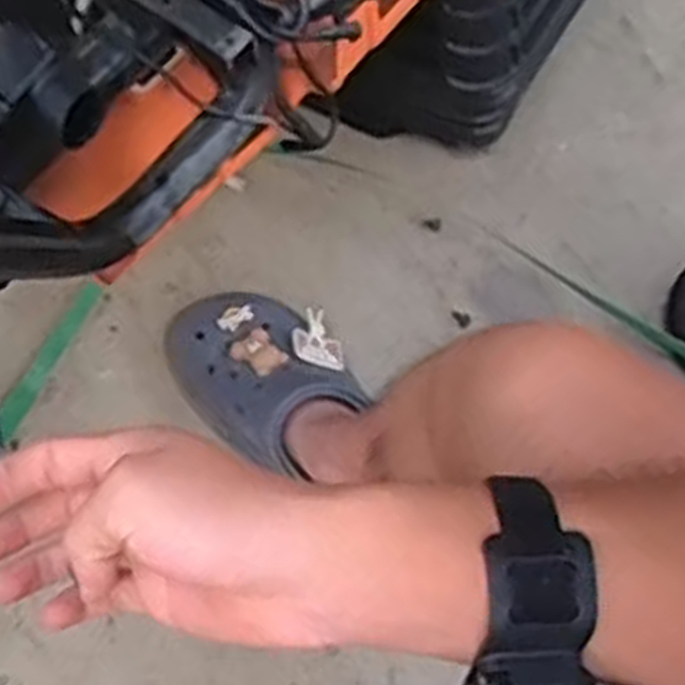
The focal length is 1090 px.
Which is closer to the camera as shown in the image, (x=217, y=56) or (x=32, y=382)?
(x=217, y=56)

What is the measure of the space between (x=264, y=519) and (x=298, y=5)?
0.445 meters

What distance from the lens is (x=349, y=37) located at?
72.3 centimetres

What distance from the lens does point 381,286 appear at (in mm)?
950

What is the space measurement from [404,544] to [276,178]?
0.666 m

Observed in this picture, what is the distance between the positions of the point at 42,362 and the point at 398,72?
1.255 ft

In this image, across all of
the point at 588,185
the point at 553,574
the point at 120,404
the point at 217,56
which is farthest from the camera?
the point at 588,185

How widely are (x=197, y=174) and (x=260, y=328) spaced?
0.686 ft

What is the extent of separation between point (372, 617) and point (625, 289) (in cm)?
66.5

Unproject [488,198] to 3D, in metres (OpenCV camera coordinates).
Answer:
(0.129, -0.126, 0.981)

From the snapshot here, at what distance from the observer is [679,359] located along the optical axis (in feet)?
2.954

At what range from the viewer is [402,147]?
3.242 ft

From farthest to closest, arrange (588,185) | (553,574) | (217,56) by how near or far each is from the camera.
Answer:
(588,185) → (217,56) → (553,574)

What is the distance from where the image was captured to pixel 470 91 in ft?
3.043

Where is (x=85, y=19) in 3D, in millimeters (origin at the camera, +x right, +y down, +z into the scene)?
(-167, -208, 720)

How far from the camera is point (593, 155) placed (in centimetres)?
100.8

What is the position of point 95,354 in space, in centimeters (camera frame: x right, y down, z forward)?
(-20.6, 1.0, 90.7)

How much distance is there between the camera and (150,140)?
737 millimetres

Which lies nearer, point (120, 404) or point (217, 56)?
point (217, 56)

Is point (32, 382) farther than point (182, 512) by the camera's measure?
Yes

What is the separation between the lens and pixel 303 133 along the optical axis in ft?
2.496

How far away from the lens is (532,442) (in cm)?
42.1

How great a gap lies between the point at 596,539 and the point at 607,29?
816 mm
